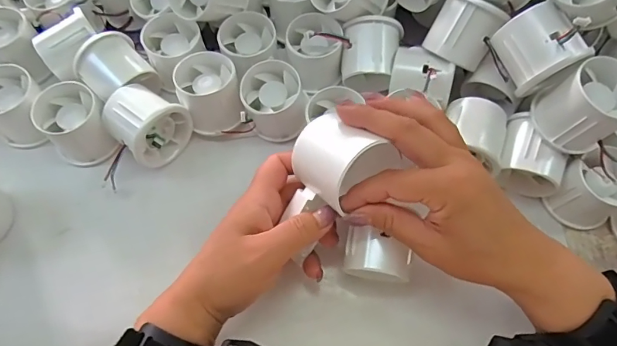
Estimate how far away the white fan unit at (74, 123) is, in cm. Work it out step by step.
Opposite edges: (43, 89), (107, 159)
Real size ≈ 8.1 cm
Apparent size = sqrt((107 - 43)^2 + (159 - 89)^2) = 95 px
Focal length ≈ 440 px
Depth = focal length * real size / apparent size = 440 * 8.1 / 95 = 37.5 cm
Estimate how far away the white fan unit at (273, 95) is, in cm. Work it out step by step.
Opposite edges: (273, 59), (273, 142)
Real size ≈ 7.3 cm
Apparent size = 142 - 59 = 83 px
Depth = focal length * real size / apparent size = 440 * 7.3 / 83 = 38.7 cm
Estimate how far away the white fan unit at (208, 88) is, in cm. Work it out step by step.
Opposite edges: (208, 51), (208, 135)
Real size ≈ 7.4 cm
Apparent size = 135 - 51 = 84 px
Depth = focal length * real size / apparent size = 440 * 7.4 / 84 = 38.8 cm
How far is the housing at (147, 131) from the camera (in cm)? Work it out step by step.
Opposite edges: (104, 106), (185, 146)
Real size ≈ 7.7 cm
Apparent size = sqrt((185 - 104)^2 + (146 - 106)^2) = 90 px
Depth = focal length * real size / apparent size = 440 * 7.7 / 90 = 37.6 cm
